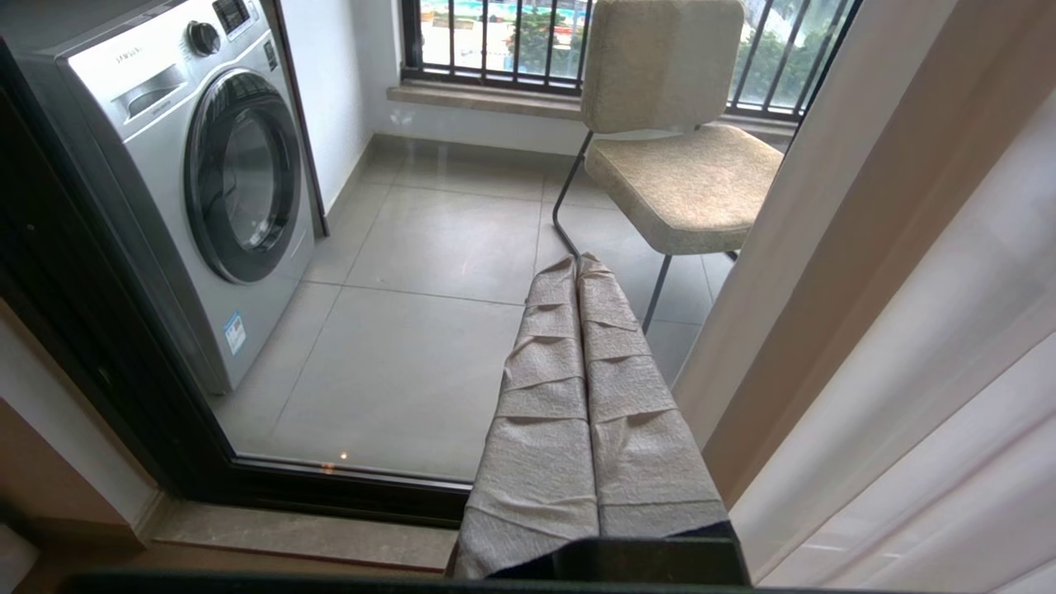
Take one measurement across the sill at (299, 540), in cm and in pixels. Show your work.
Physical size ≈ 7.4 cm
Edges: (298, 555), (302, 514)
Apparent size = √((302 − 298)² + (555 − 514)²) = 41 px
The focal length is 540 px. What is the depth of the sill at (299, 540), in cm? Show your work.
Distance = focal length × physical size / apparent size = 540 × 7.4 / 41 = 97.5 cm
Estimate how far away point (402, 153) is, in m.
1.92
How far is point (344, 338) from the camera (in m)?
1.39
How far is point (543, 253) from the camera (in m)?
1.67
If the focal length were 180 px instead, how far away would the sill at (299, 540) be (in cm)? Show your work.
Distance = focal length × physical size / apparent size = 180 × 7.4 / 41 = 32.5 cm
